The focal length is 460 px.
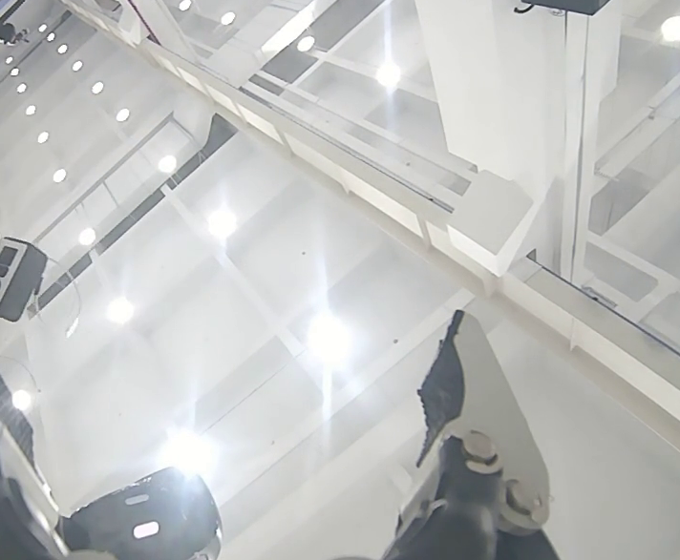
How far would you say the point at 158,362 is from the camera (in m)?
5.698

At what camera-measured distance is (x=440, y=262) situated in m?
5.714

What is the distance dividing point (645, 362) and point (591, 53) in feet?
8.868

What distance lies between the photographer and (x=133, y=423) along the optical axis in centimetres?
537.3

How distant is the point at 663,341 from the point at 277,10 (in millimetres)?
6579

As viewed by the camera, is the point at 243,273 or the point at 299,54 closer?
the point at 243,273

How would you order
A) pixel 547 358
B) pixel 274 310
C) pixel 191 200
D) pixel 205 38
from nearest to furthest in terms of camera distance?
pixel 547 358
pixel 274 310
pixel 191 200
pixel 205 38

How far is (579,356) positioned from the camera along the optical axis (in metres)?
5.147

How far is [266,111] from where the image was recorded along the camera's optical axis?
20.694ft

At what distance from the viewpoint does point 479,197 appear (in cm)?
492.4

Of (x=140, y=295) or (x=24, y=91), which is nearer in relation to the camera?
(x=140, y=295)

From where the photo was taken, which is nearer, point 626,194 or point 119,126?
point 626,194

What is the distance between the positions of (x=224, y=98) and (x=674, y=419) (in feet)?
21.022

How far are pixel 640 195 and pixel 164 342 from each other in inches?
228.26

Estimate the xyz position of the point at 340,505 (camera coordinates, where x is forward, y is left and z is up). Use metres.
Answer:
(4.676, -0.022, -2.285)

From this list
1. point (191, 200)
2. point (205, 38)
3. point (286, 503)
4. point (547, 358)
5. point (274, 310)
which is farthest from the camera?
point (205, 38)

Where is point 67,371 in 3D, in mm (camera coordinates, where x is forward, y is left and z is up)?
(5697, 3761, -1290)

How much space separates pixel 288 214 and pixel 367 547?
4236 mm

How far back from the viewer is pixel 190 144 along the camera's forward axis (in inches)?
282.19

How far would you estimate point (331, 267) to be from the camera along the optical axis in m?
6.204

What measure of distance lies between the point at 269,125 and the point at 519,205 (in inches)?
131.53

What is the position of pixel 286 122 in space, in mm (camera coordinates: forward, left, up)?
(6205, 696, 2117)

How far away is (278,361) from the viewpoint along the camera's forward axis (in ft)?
18.545
